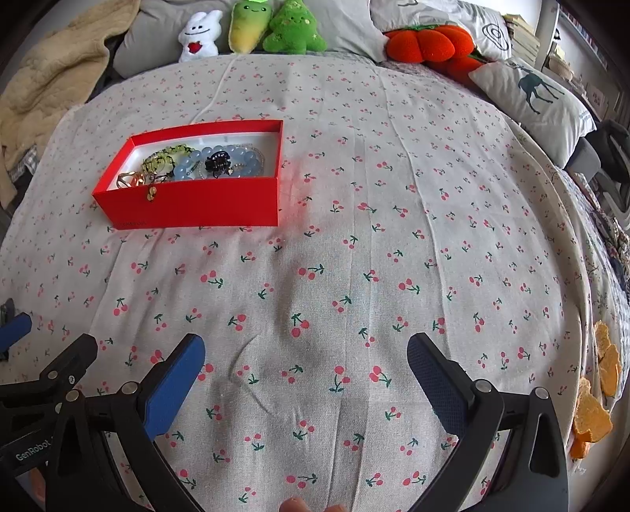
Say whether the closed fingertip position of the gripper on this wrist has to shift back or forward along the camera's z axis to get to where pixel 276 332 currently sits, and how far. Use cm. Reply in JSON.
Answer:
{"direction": "forward", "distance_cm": 3.3}

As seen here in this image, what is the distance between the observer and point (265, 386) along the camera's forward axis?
0.139 meters

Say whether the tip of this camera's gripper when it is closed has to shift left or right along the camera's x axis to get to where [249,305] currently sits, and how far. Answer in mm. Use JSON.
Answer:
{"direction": "left", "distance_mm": 44}

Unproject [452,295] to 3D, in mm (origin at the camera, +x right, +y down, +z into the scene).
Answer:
(124, 26, 181)

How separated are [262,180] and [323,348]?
0.410 ft

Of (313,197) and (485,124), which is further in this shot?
(485,124)

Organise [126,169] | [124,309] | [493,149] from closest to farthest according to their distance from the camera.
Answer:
[124,309]
[126,169]
[493,149]

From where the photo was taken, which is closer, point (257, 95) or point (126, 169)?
point (126, 169)

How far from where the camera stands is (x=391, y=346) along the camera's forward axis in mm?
159

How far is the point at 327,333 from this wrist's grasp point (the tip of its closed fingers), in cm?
3.6

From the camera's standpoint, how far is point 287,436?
0.121m

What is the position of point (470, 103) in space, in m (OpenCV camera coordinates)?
(0.338, -0.339, 0.332)

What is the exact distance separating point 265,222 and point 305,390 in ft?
0.458

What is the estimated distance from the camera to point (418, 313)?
17.3 cm

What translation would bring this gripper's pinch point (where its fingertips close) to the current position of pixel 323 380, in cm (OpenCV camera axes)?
(0.8, 3.5, 1.1)

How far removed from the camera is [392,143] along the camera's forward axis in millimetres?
280

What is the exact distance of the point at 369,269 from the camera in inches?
7.41

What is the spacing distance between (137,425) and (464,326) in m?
0.218

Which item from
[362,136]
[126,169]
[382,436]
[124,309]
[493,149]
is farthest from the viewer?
[493,149]

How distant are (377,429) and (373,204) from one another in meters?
0.194

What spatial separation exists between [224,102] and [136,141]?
18.7 centimetres

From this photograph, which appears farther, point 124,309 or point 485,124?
point 485,124

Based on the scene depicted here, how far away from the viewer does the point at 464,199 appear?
0.242 m

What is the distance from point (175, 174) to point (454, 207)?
29.0 centimetres

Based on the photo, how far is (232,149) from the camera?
0.202 meters

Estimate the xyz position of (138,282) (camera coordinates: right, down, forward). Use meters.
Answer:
(-0.148, 0.014, 0.174)

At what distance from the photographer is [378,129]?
303 millimetres
